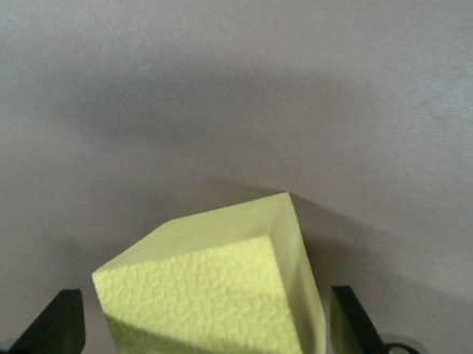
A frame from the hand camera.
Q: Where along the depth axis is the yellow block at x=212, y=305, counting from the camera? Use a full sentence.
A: Seen from the camera, the yellow block at x=212, y=305 lies at a depth of 4.7 inches.
